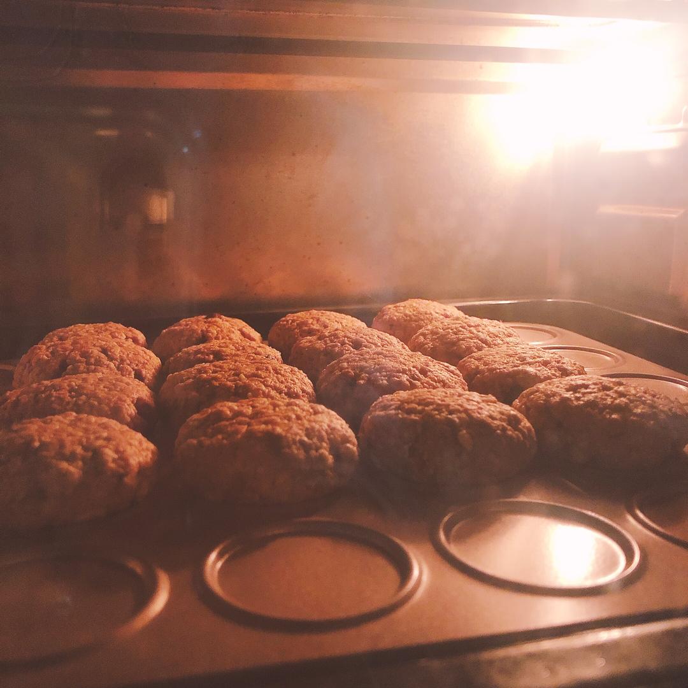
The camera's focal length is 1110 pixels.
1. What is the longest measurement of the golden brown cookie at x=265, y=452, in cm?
6.4 cm or so.
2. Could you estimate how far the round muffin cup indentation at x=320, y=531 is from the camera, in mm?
Around 372 mm.
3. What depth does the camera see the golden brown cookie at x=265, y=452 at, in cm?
I'd estimate 38.3 cm.
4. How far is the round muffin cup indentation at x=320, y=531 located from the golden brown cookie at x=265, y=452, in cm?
It's about 3.4 cm.
